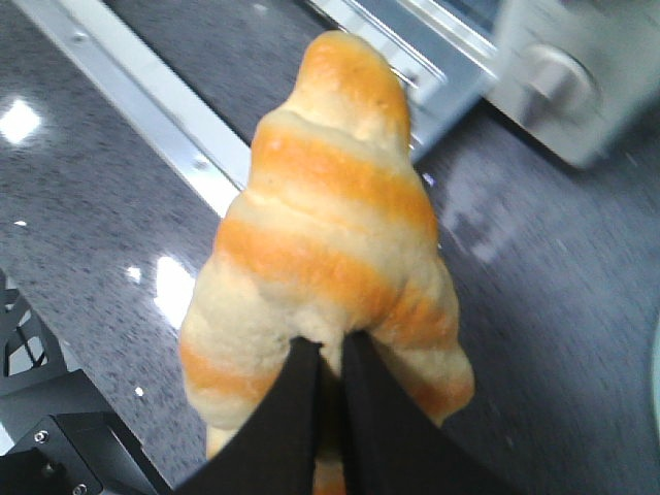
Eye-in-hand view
From the lens, the surface at (186, 200) is about 12.5in away.
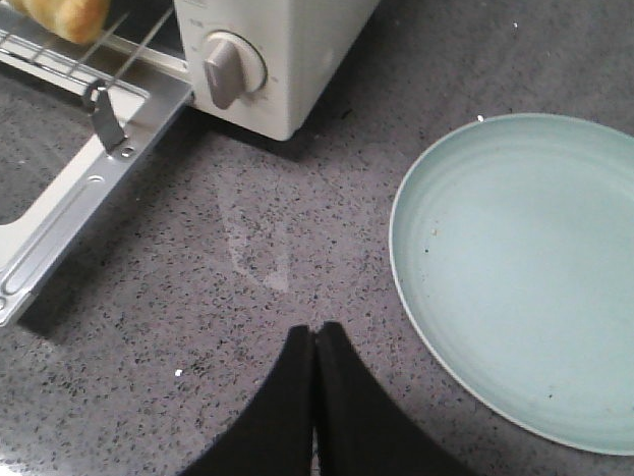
From the lens, the surface at (153, 53) is about 11.9in away.
